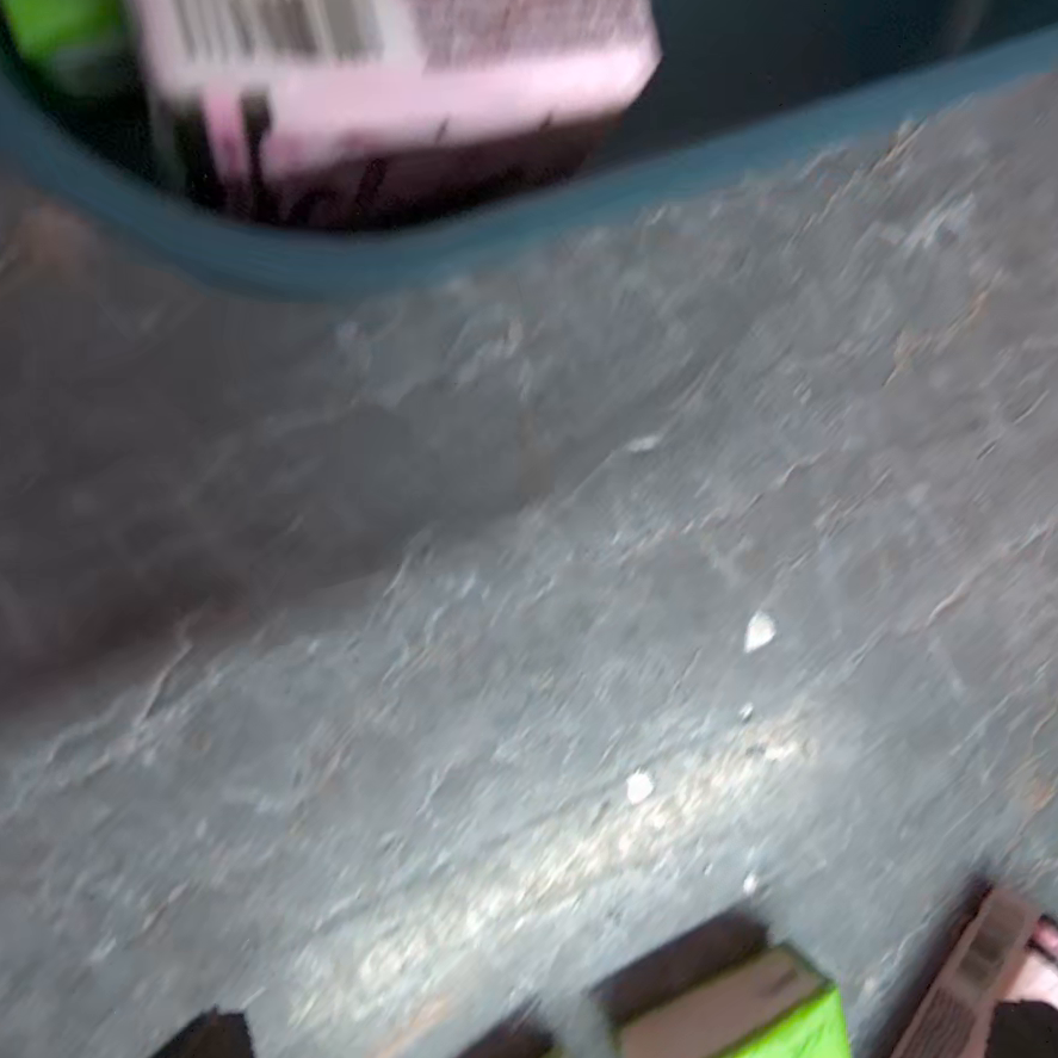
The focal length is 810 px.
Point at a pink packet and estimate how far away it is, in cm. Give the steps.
Position in the image: (396, 63)
Edges: (142, 73), (657, 63)
Size in pixels = √((657 − 142)² + (73 − 63)²) = 515 px
Real size ≈ 7.4 cm
Distance from the camera = focal length × real size ÷ size in pixels = 810 × 7.4 ÷ 515 = 11.6 cm
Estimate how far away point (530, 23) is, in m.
0.120
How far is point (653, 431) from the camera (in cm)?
19.4
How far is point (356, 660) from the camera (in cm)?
17.2
